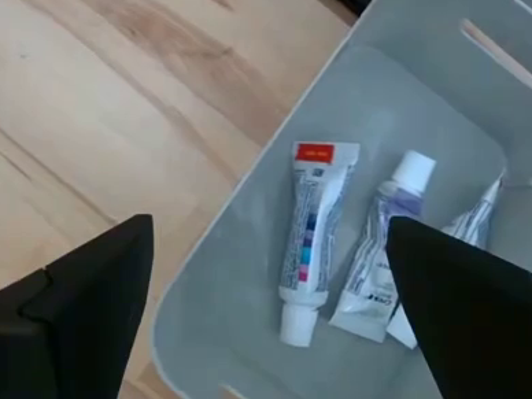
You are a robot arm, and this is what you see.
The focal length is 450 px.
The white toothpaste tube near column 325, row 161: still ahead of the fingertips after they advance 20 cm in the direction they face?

no

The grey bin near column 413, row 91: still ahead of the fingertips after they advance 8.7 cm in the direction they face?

yes

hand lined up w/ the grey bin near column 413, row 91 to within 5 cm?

no

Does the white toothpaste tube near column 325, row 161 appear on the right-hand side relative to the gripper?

yes

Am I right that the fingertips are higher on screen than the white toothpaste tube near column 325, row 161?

no

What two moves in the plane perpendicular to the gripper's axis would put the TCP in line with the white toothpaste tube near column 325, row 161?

3.8 cm right and 2.4 cm down

